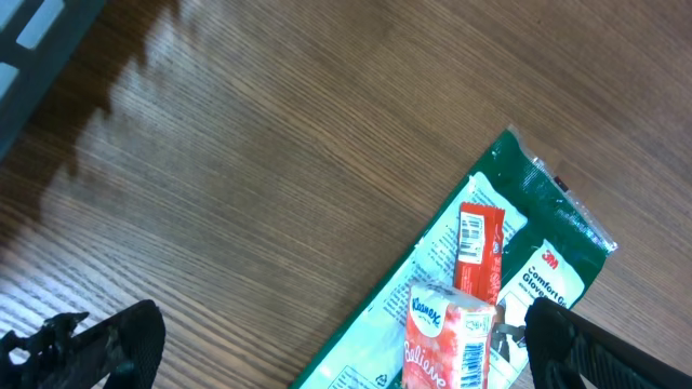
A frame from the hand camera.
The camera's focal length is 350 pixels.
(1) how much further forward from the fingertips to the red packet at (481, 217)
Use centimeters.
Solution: ~13.1 cm
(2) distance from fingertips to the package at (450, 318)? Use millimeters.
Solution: ~113 mm
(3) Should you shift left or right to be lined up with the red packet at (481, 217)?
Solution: right
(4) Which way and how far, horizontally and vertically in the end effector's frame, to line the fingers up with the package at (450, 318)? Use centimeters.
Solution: right 5.6 cm and down 7.0 cm
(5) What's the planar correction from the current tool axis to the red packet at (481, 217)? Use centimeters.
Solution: right 8.9 cm and down 4.3 cm
